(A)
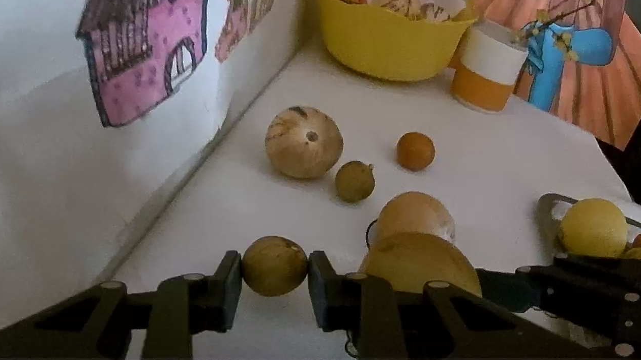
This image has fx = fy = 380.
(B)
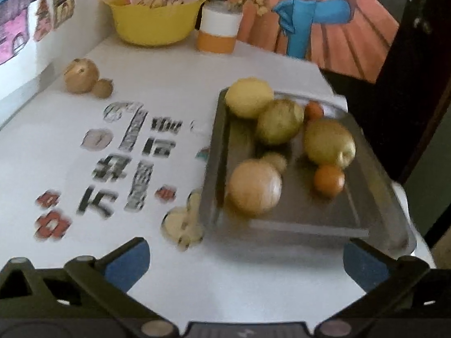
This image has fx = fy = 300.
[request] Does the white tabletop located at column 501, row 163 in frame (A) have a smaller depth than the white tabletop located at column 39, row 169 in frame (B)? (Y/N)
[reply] N
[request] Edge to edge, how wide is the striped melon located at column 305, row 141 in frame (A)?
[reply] 5.3 cm
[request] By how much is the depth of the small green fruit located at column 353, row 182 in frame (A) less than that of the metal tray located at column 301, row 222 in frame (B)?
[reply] 3.6 cm
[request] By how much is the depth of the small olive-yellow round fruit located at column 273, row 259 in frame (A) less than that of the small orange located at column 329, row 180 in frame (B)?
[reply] 15.9 cm
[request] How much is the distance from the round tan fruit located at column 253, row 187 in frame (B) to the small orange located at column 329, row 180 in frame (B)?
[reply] 8.9 cm
